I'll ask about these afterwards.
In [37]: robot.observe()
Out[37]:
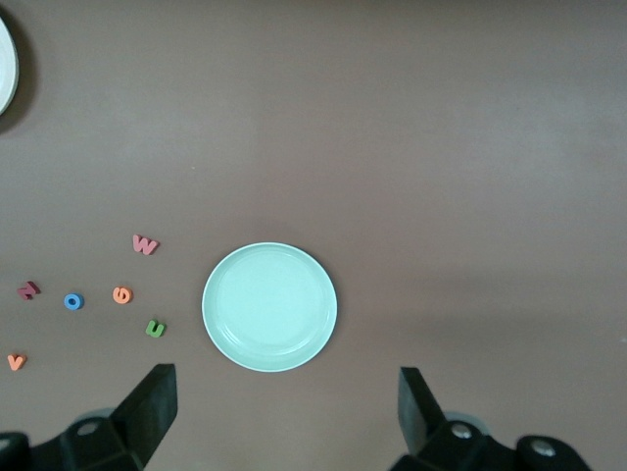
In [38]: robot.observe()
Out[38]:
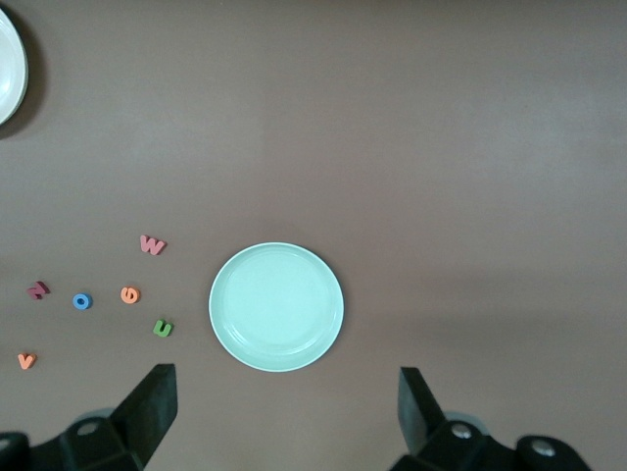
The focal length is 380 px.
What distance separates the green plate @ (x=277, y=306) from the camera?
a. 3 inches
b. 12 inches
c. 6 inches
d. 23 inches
d
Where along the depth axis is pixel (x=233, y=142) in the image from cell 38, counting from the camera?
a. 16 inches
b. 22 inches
b
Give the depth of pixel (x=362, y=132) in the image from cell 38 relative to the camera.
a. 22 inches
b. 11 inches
a
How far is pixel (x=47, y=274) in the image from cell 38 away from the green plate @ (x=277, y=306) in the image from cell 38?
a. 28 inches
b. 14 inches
b
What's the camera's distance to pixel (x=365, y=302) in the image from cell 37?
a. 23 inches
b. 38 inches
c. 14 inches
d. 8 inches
a
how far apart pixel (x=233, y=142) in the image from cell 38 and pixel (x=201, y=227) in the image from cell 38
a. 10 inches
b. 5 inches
b
